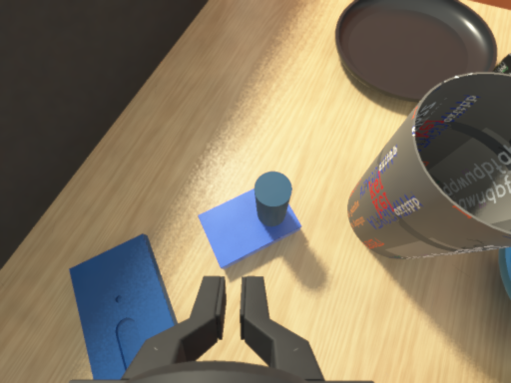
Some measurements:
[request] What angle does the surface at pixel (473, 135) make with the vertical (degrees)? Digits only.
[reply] 2
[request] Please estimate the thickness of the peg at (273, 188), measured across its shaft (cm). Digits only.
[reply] 3
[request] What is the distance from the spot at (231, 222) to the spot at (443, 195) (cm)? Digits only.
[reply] 17
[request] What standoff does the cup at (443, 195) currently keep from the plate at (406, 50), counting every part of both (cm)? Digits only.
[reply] 8
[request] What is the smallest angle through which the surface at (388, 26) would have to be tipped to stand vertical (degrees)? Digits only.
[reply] 90
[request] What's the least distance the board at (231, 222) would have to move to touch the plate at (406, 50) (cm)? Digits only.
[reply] 16
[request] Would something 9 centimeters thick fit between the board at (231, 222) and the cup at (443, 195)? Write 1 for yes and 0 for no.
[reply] 0
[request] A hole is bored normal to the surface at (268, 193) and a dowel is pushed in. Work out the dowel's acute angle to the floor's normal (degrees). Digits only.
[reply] 0
